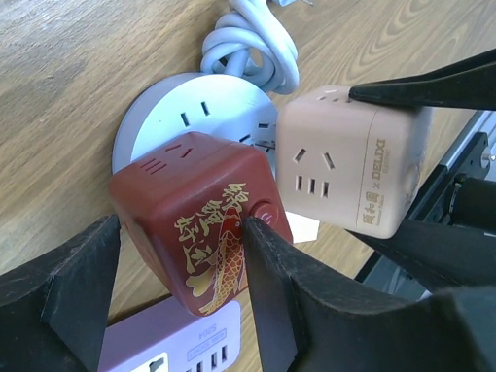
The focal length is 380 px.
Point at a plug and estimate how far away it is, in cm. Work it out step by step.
Position in the image: (351, 155)
Edge pixels: (277, 141), (419, 176)
Span in pixels = √((419 − 277)² + (176 − 141)²) = 146 px
Physical span ≈ 6.3 cm
Depth = focal length × physical span ÷ span in pixels = 380 × 6.3 ÷ 146 = 16.4 cm
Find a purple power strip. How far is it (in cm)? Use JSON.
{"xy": [199, 345], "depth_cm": 22.8}
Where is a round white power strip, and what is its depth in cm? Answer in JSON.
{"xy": [219, 105], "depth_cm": 19.9}
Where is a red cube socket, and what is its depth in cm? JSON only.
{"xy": [183, 200], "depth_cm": 13.2}
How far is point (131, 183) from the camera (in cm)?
14.9
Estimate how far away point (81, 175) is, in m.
0.200
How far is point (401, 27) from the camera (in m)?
0.344
